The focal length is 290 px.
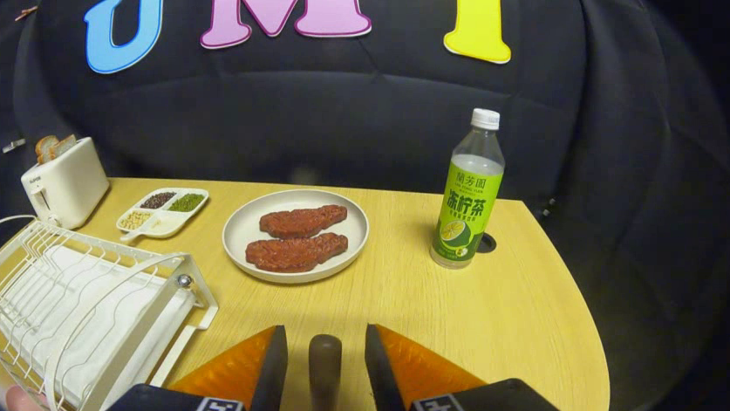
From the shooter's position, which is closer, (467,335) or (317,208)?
(467,335)

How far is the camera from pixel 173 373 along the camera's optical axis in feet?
0.56

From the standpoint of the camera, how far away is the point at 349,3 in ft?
1.32

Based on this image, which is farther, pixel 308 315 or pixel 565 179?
pixel 565 179

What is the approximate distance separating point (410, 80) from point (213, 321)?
0.54 m

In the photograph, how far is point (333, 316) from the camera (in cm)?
25.4

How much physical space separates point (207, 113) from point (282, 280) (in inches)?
17.75

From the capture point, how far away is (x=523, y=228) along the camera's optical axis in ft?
1.29

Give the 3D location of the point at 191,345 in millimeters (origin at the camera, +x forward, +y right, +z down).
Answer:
(205, -162, 156)

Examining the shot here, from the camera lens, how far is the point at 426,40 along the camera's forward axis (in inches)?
17.77

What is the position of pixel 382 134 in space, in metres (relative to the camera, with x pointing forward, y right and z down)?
(0.546, 0.037, -0.159)

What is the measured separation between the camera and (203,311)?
9.60 inches

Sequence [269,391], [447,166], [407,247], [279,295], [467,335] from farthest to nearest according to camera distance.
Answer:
[447,166]
[407,247]
[279,295]
[467,335]
[269,391]

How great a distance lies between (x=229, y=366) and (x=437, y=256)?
0.915 feet

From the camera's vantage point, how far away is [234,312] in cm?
24.8

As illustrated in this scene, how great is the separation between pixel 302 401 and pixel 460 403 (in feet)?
0.57

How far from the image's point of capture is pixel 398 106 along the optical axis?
20.42 inches

